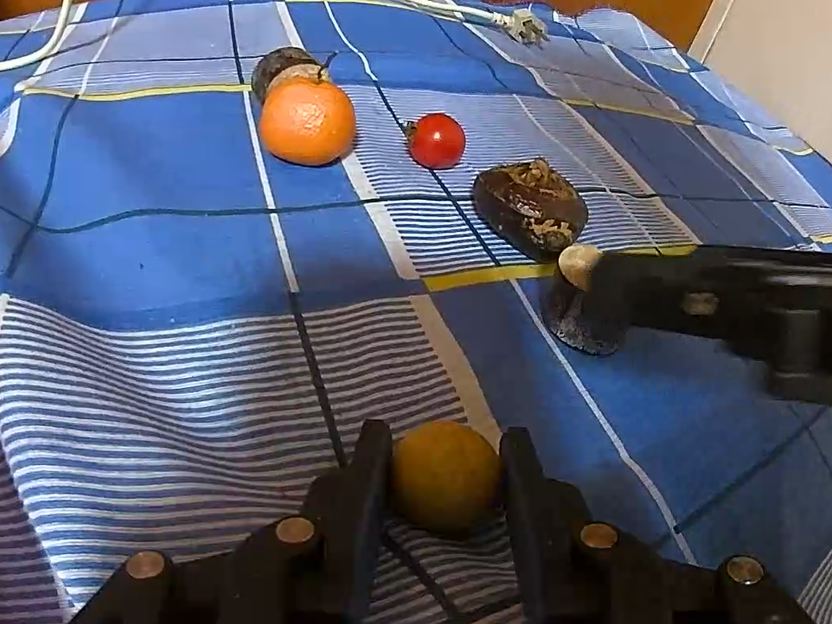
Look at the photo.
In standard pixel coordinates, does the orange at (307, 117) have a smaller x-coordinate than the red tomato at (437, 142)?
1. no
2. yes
2. yes
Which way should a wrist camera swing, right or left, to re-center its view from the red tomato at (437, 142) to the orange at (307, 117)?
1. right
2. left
2. left
